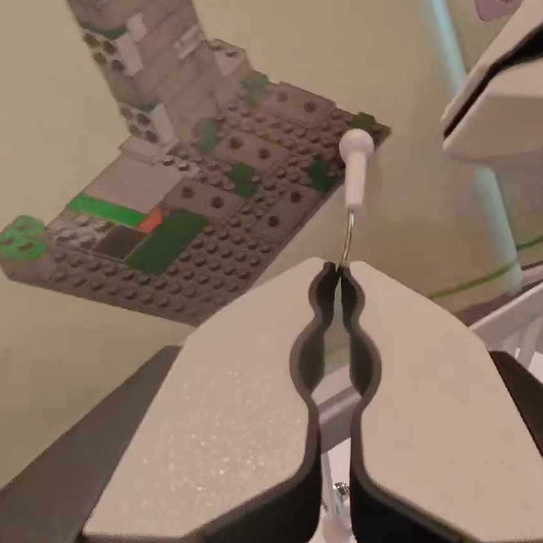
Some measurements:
The point at (491, 334) and the point at (145, 138): distance? Measure in inches. Round it.
Answer:
That's roughly 5 in.
Estimate how far from the lens the point at (491, 334) is. Measure in inches. Round it.
Answer:
Close to 7 in.
I'm trying to figure out if the point at (291, 532) or the point at (145, 138) is closer to the camera. Which?
Answer:
That's the point at (291, 532).
Which sits closer to the camera, the point at (217, 382) or the point at (190, 235), in this frame?
Answer:
The point at (217, 382).
Who's farther from the camera here, the point at (443, 317) or the point at (470, 176)?
Answer:
The point at (470, 176), I'd say.
Work out how far the point at (470, 176) is from the point at (443, 317). Measure in inches. Round it.
Answer:
roughly 4 in
